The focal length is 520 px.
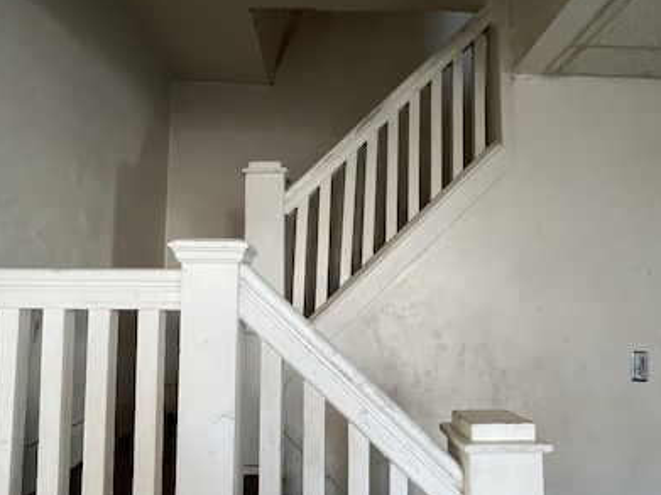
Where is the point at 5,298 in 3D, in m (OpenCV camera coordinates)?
(-0.75, 0.12, 1.22)

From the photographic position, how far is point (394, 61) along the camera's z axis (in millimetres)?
3617

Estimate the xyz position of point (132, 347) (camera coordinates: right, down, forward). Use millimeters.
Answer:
(-1098, 562, 2898)

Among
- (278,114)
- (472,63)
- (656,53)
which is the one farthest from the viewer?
(278,114)

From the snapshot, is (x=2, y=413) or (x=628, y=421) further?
(x=628, y=421)

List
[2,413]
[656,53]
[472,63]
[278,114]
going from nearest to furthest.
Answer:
[2,413] → [656,53] → [472,63] → [278,114]

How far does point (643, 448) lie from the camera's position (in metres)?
2.15

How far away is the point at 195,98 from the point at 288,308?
9.17ft

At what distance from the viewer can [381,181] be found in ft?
8.47

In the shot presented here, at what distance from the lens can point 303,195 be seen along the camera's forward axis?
232 centimetres

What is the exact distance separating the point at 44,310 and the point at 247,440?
3.79 feet

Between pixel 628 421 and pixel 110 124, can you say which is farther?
pixel 110 124

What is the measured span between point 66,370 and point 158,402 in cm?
23

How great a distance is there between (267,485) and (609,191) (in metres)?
1.95

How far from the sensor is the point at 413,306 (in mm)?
2225

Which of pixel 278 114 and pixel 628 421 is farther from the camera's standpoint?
pixel 278 114

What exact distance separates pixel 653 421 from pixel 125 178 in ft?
9.21

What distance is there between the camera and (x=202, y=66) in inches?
134

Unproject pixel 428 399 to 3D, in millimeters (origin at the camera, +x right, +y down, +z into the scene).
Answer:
(419, 652, 2172)

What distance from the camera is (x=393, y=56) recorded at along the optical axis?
3.62 meters

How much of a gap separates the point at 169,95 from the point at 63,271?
2612mm

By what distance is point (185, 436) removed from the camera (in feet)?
3.77

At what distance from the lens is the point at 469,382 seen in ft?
7.17
